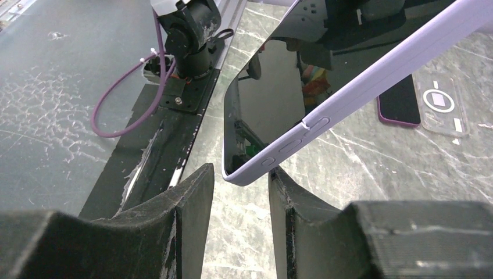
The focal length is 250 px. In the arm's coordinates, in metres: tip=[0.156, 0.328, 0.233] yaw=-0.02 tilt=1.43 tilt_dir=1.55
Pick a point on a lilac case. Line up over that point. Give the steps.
Lilac case: at (464, 17)
Where the gripper would land: (241, 170)
Gap right in the picture: about 0.059 m
Gap up in the picture: about -0.002 m
Picture right, in the arm's axes = (cos(yaw), sin(yaw)) = (cos(-0.02), sin(-0.02)) = (1.000, -0.020)
Picture up, in the arm's axes = (-sin(yaw), cos(yaw)) = (0.020, 1.000)
Move = gap right * picture right + gap up * picture up = 0.059 * (1.000, -0.020) + (-0.002) * (0.020, 1.000) = (0.059, -0.003) m
Goal = tip + move = (0.156, 0.328) + (0.059, -0.003) = (0.215, 0.325) m
Distance to move = sqrt(0.059^2 + (-0.003)^2) = 0.059 m
Lined up before moving (within 0.02 m)? 0.059 >= 0.02, so no
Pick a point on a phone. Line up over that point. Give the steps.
Phone: at (397, 107)
Where the gripper would land: (241, 170)
Gap right in the picture: about 0.274 m
Gap up in the picture: about 0.224 m
Picture right, in the arm's axes = (cos(yaw), sin(yaw)) = (cos(-0.02), sin(-0.02)) = (1.000, -0.020)
Picture up, in the arm's axes = (-sin(yaw), cos(yaw)) = (0.020, 1.000)
Move = gap right * picture right + gap up * picture up = 0.274 * (1.000, -0.020) + 0.224 * (0.020, 1.000) = (0.278, 0.219) m
Goal = tip + move = (0.156, 0.328) + (0.278, 0.219) = (0.434, 0.547) m
Distance to move = sqrt(0.278^2 + 0.219^2) = 0.354 m
Lined up before moving (within 0.02 m)? 0.354 >= 0.02, so no
